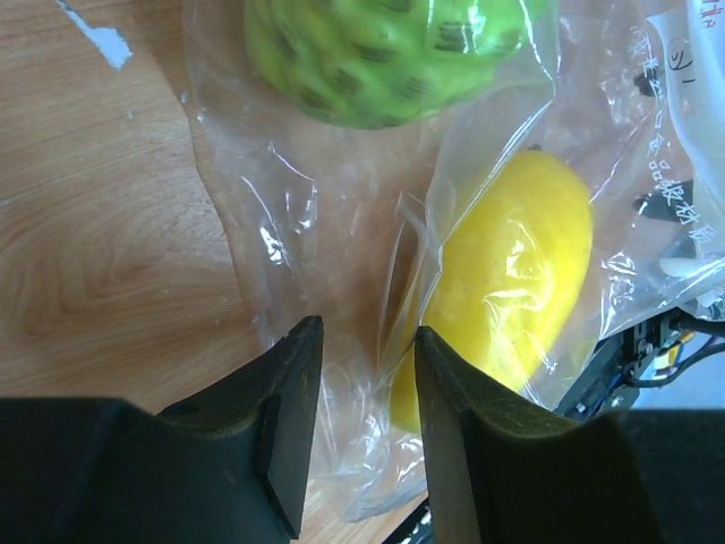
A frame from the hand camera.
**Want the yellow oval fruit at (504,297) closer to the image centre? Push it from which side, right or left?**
Right.

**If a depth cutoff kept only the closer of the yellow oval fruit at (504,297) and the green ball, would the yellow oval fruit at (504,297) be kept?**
No.

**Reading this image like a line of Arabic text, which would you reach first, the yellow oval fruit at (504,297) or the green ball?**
The yellow oval fruit.

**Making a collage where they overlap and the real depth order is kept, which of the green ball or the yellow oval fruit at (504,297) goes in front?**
The green ball.

